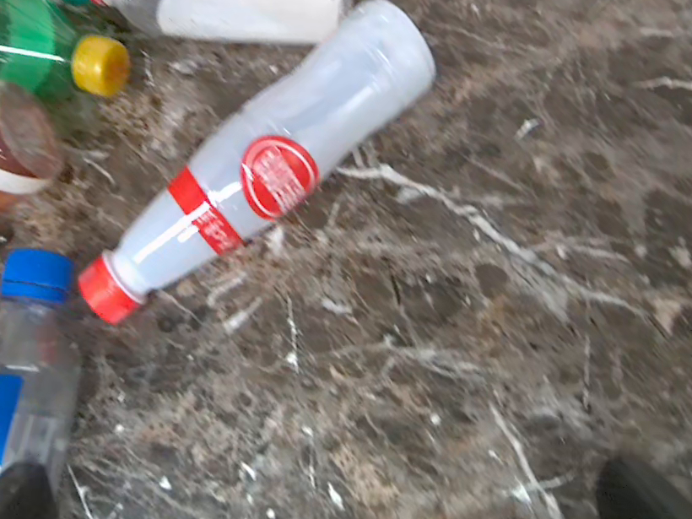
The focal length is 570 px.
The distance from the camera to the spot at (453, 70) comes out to 33 cm.
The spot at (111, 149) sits 32 cm from the camera.
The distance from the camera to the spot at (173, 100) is 33 cm.
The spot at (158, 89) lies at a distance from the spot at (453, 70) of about 18 cm.
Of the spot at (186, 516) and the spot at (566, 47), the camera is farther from the spot at (566, 47).
